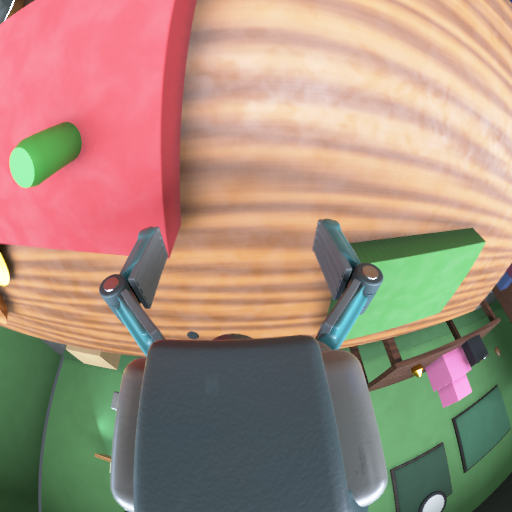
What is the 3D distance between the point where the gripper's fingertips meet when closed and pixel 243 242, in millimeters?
176

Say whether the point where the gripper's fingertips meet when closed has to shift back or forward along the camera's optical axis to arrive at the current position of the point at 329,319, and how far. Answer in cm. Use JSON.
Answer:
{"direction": "back", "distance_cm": 5.8}

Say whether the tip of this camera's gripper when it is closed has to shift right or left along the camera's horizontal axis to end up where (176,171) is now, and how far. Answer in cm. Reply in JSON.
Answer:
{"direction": "left", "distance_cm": 7.5}

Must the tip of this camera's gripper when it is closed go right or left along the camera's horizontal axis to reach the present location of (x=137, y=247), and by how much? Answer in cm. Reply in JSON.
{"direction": "left", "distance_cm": 5.4}

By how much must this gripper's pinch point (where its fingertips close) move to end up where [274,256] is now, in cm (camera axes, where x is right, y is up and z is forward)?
(3.8, -1.2, 19.7)

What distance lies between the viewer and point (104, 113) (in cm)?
12.3

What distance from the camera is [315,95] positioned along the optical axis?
0.605 ft

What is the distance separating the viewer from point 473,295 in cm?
53.0

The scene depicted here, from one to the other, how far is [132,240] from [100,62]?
6.98 inches

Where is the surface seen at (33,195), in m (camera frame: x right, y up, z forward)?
(-0.252, 0.068, 0.153)

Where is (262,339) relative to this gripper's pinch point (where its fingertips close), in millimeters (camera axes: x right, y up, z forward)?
(12, -26, -99)

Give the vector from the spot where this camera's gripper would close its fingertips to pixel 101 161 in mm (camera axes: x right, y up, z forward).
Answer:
(-125, 71, 14)

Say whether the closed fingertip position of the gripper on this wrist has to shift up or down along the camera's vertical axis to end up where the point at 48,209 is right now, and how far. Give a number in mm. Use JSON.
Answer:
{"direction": "up", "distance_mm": 41}

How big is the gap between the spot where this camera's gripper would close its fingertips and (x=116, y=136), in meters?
0.14

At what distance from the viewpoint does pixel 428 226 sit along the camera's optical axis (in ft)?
1.01

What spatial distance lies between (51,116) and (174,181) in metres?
0.15

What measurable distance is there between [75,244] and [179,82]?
0.701 feet

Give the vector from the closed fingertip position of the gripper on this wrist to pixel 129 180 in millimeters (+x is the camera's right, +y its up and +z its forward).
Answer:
(-101, 55, 31)

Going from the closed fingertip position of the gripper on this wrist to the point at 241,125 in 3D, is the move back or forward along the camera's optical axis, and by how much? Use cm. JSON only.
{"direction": "forward", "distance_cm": 7.0}

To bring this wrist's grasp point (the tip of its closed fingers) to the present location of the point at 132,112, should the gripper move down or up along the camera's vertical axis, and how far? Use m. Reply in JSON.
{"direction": "up", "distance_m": 0.100}
